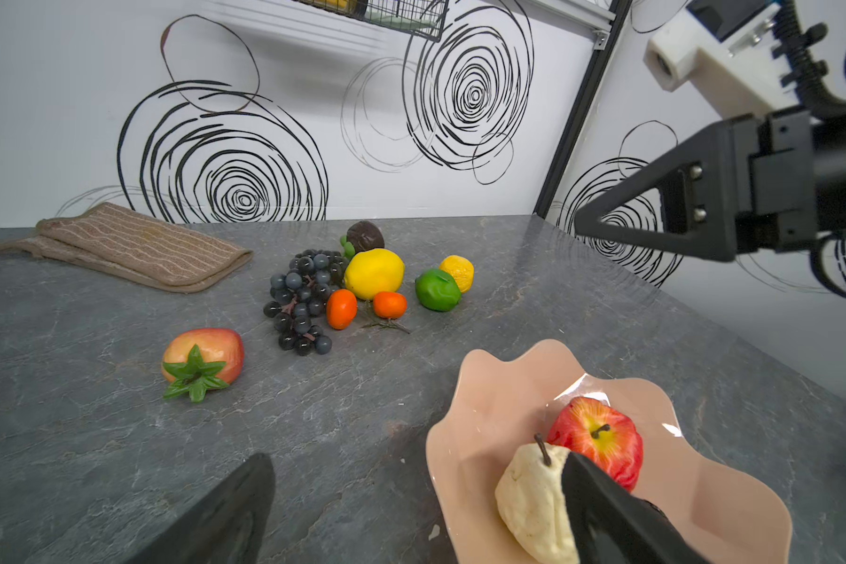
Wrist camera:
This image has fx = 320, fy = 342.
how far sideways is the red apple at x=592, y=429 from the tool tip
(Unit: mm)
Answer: right 135 mm
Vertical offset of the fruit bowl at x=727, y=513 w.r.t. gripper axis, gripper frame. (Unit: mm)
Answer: down 158 mm
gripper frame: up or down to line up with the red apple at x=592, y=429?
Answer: down
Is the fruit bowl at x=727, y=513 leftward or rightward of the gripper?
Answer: right
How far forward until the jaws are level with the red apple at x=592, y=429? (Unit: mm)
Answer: 106 mm
